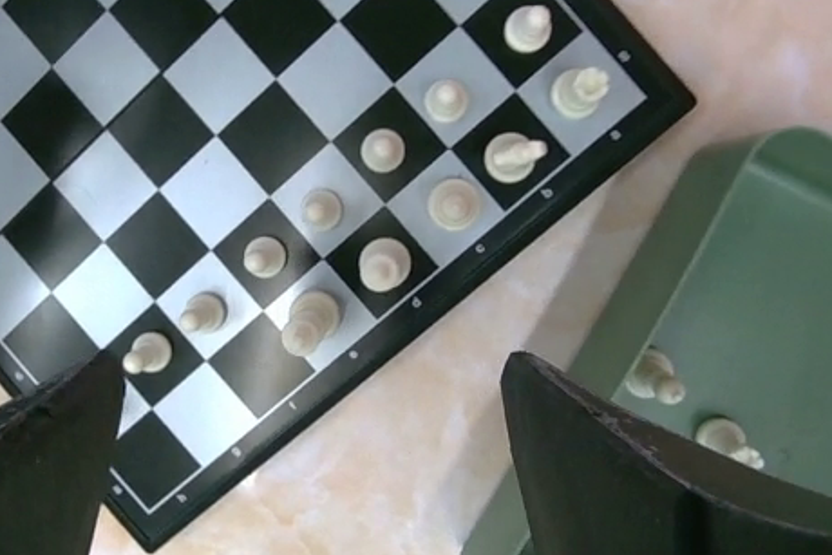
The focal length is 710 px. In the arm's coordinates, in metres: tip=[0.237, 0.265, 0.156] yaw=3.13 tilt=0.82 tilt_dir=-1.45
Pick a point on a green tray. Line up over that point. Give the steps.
Green tray: pixel (767, 279)
Going straight down, the gripper lands at: (361, 304)
Offset right in the picture: about 0.154 m
Offset up in the picture: about 0.012 m
Picture right, in the arm's axes = (cos(yaw), sin(yaw)) = (cos(3.13), sin(3.13)) = (-1.000, 0.012)
Picture up, in the arm's axes = (-sin(yaw), cos(yaw)) = (-0.012, -1.000)
Move = offset right * picture right + offset up * picture up = 0.154 * (-1.000, 0.012) + 0.012 * (-0.012, -1.000) = (-0.154, -0.010) m
Target = tip + move = (0.237, 0.265) + (-0.154, -0.010) = (0.083, 0.255) m
Length of the move = sqrt((-0.154)^2 + (-0.010)^2) = 0.154 m
Lined up to begin with (within 0.02 m)? 0.154 >= 0.02, so no
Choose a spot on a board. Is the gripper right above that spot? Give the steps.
Board: pixel (245, 2)
Going straight down, the gripper lands at: (361, 304)
Offset right in the picture: about -0.045 m
Offset up in the picture: about 0.113 m
Picture right, in the arm's axes = (cos(yaw), sin(yaw)) = (cos(3.13), sin(3.13)) = (-1.000, 0.012)
Picture up, in the arm's axes = (-sin(yaw), cos(yaw)) = (-0.012, -1.000)
Move = offset right * picture right + offset up * picture up = -0.045 * (-1.000, 0.012) + 0.113 * (-0.012, -1.000) = (0.044, -0.114) m
Target = tip + move = (0.237, 0.265) + (0.044, -0.114) = (0.281, 0.151) m
Length of the move = sqrt(0.044^2 + (-0.114)^2) = 0.122 m
Lined up (within 0.02 m)? 0.122 >= 0.02, so no
